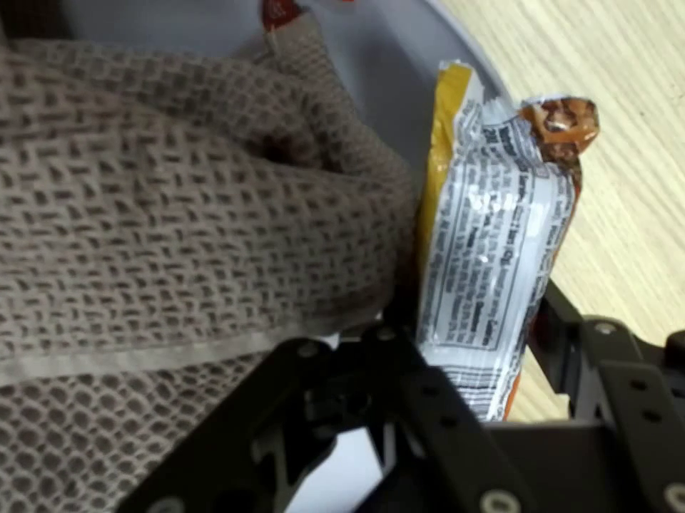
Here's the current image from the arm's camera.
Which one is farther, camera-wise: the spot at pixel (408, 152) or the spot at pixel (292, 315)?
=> The spot at pixel (408, 152)
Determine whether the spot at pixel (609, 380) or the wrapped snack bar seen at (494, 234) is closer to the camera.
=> The spot at pixel (609, 380)
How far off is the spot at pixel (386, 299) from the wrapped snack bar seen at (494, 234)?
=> 0.035 meters
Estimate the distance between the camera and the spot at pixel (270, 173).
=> 0.124 meters
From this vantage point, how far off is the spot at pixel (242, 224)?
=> 0.123 meters
